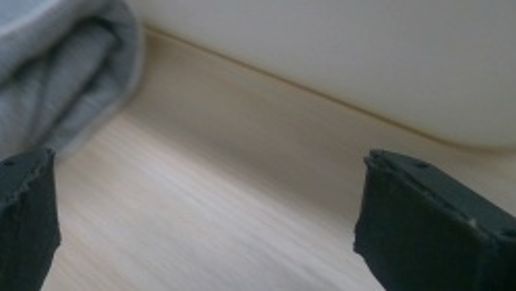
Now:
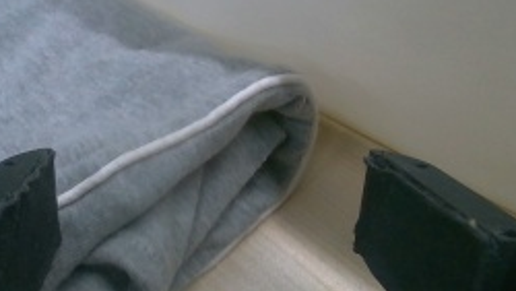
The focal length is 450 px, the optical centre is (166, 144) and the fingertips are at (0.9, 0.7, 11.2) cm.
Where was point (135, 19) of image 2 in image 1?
out of view
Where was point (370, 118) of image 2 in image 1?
[191, 27]
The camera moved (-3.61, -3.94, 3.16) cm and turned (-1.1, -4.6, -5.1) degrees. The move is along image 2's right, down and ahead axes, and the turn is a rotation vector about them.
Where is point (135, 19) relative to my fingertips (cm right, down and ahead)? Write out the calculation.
Same point in image 1: out of view, so can't triangulate
Depth by eye ≈ 17.8 cm
Right of the camera = (x − centre x) × depth ÷ focal length = (135 − 166) × 17.8 ÷ 450 = -1.2 cm
Down from the camera = (y − centre y) × depth ÷ focal length = (19 − 144) × 17.8 ÷ 450 = -4.9 cm
Offset = (right, down, depth) − fingertips = (-1.2, -4.9, 17.8) − (0.9, 0.7, 11.2) = (-2.1, -5.6, 6.6) cm
Between the fingers? no
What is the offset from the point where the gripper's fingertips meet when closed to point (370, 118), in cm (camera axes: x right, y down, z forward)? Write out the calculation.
Same point in image 1: (191, 27)
Lens distortion: small
Corrected for the turn = (191, 27) rotated by (1.1, 4.6, 5.1) degrees = (239, 21)
Parallax in x = 239 − 370 = -131 px
Pixels from centre = 239 − 166 = 73 px
Depth = (focal length × move right − pixels from centre × move ahead) ÷ parallax = (450 × (-3.61) − 73 × 3.16) ÷ (-131) = (-1624.5 − 230.68) ÷ (-131) = -1855.18 ÷ (-131) = 14.2 cm
Right of the camera = (x − centre x) × depth ÷ focal length = (370 − 166) × 14.2 ÷ 450 = 6.4 cm
Down from the camera = (y − centre y) × depth ÷ focal length = (118 − 144) × 14.2 ÷ 450 = -0.8 cm
Offset = (right, down, depth) − fingertips = (6.4, -0.8, 14.2) − (0.9, 0.7, 11.2) = (5.5, -1.5, 3.0) cm
Between the fingers? no
